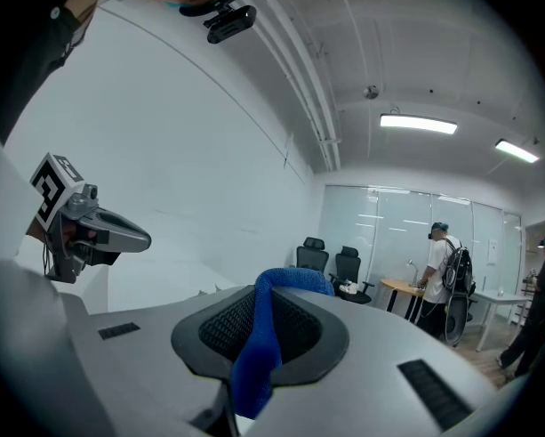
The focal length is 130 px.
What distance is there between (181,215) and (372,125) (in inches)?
129.12

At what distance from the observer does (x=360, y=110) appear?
1.817 m

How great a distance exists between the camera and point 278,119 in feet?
4.980

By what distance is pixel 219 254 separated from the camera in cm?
105.4

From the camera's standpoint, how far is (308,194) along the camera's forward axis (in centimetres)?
271.0

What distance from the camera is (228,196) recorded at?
1068mm

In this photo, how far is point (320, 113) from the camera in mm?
1516

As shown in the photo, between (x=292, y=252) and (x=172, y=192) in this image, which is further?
(x=292, y=252)

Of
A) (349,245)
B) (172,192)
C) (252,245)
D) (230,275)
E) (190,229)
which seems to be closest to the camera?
(172,192)

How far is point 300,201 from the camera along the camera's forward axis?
2.389m

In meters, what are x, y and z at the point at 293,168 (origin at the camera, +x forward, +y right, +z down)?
(2.020, 0.335, -0.777)

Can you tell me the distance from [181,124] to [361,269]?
3.066m

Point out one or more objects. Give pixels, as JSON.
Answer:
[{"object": "cloth", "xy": [256, 346]}]

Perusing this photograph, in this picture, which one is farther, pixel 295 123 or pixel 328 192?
pixel 328 192

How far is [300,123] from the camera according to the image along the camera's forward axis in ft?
6.827

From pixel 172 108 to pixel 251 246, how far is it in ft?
4.393

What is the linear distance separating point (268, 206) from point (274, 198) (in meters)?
0.142

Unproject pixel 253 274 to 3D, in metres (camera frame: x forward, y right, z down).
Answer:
(1.497, -0.216, 0.656)
